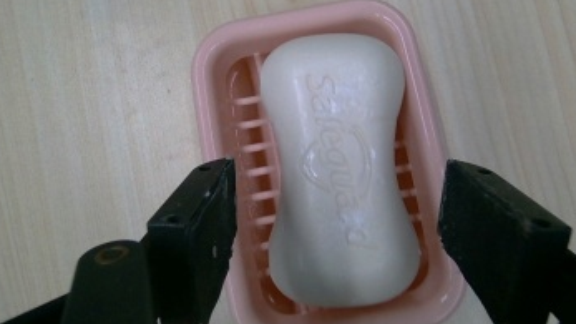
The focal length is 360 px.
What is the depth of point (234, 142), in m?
0.14
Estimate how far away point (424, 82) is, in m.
0.13
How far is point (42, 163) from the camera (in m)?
0.16
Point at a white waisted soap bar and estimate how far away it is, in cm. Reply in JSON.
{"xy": [344, 243], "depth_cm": 11.2}
